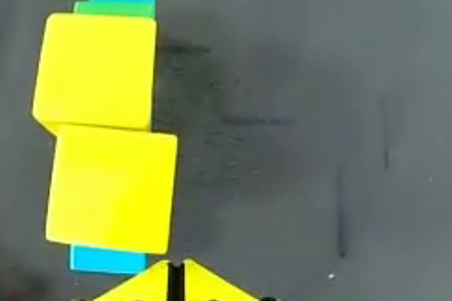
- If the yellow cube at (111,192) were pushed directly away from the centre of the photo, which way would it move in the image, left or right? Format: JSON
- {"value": "left"}
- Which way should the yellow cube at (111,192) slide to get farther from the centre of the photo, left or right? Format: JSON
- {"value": "left"}
